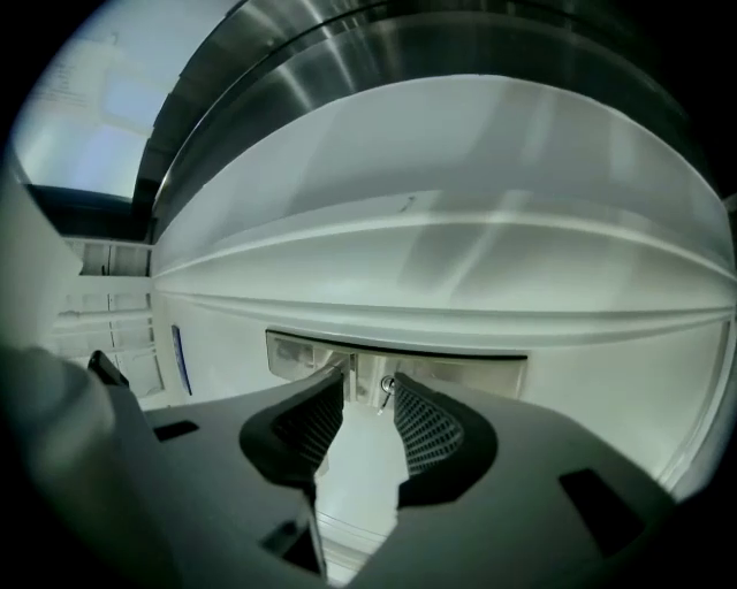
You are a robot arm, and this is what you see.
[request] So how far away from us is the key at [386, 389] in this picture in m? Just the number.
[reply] 0.168
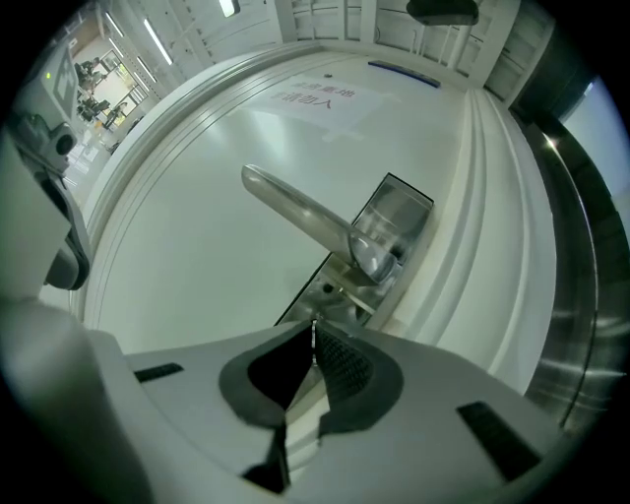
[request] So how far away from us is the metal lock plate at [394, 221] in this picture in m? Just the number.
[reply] 0.145
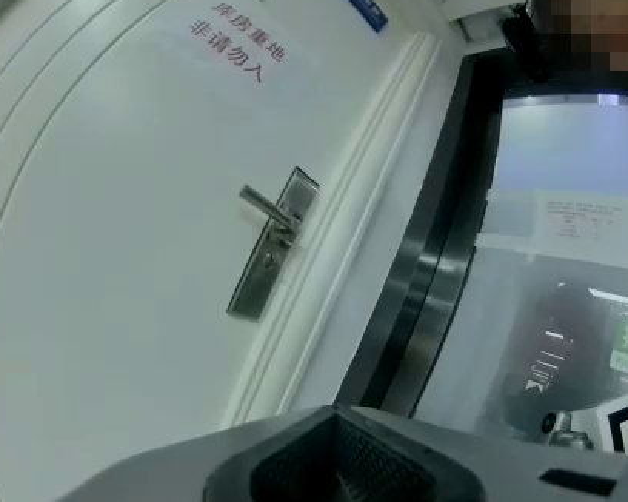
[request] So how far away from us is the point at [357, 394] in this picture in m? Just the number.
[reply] 0.541
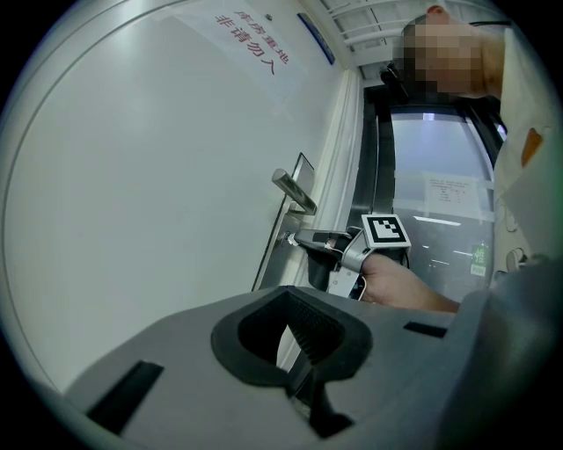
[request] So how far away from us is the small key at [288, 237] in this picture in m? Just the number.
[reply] 0.285
